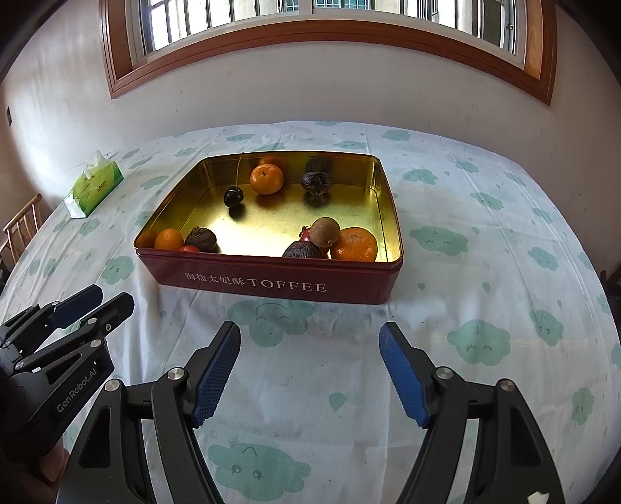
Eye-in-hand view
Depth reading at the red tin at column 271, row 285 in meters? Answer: 0.184
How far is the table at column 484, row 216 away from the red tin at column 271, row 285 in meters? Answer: 0.299
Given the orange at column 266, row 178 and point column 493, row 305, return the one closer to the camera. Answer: point column 493, row 305
